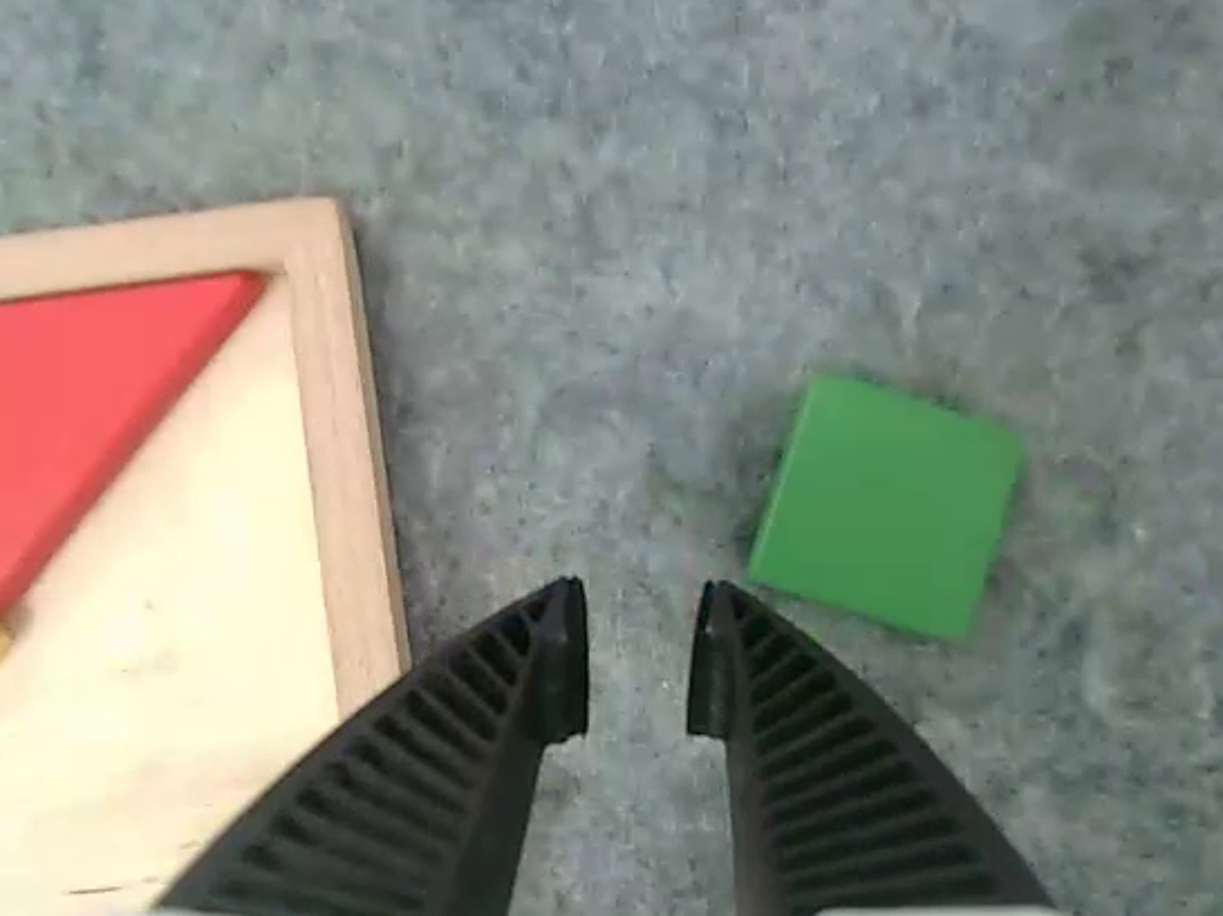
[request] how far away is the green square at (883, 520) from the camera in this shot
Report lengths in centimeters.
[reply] 16.0 centimeters
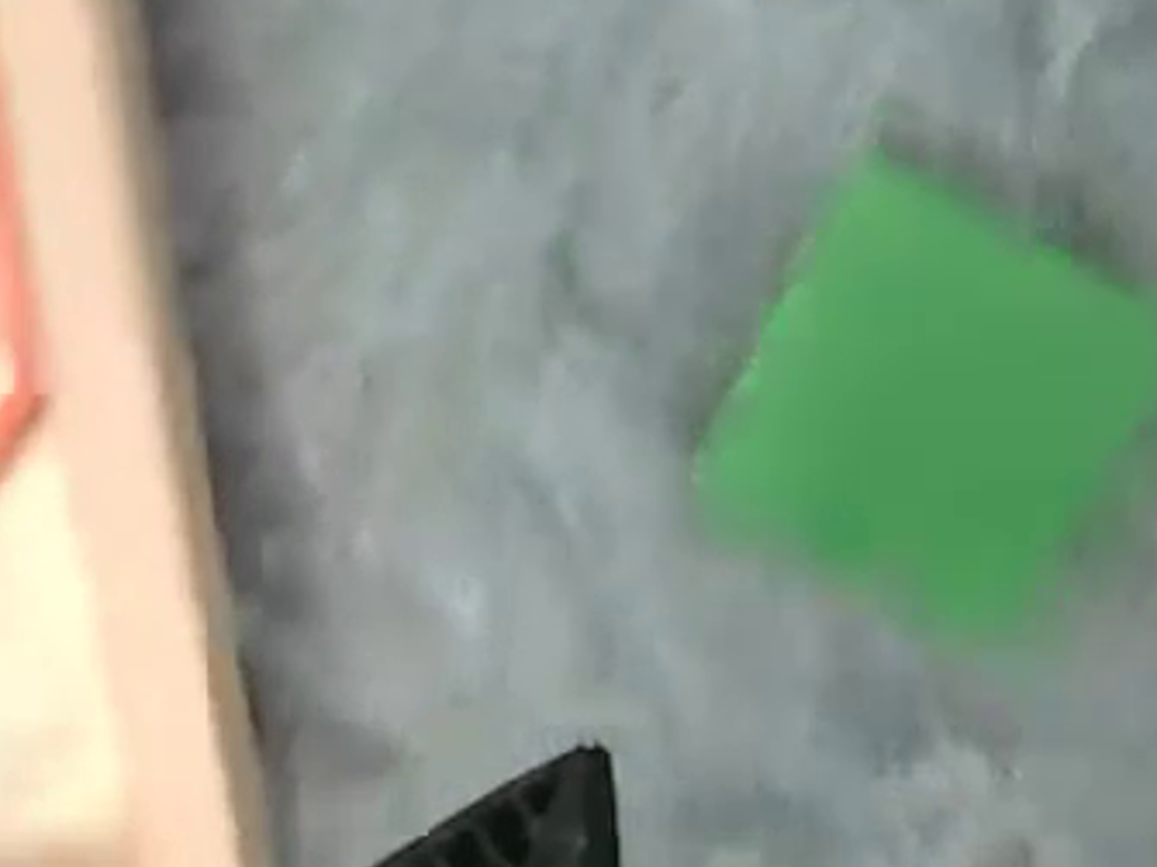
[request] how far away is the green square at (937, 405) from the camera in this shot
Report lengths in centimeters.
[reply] 14.2 centimeters
